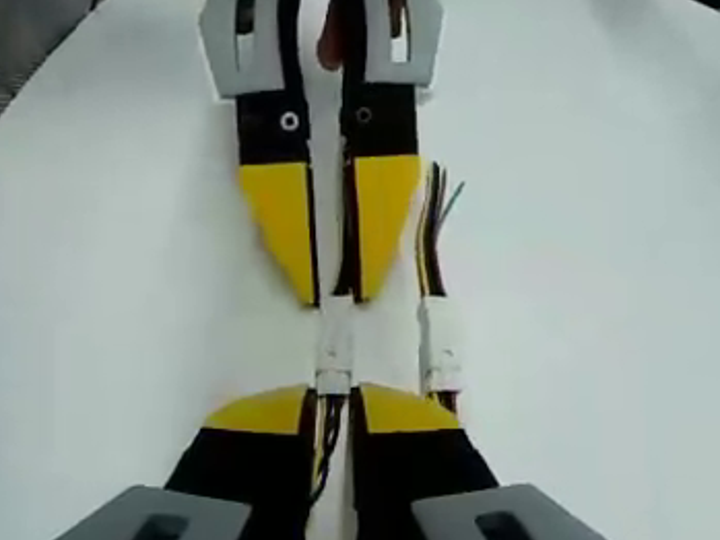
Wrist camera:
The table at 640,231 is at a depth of 17.9 centimeters.
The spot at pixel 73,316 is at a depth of 13.5 centimeters.
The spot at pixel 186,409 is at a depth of 12.5 centimeters.
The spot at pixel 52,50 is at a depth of 24.1 centimeters.
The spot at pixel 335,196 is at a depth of 17.4 centimeters.
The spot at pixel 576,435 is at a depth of 12.9 centimeters.
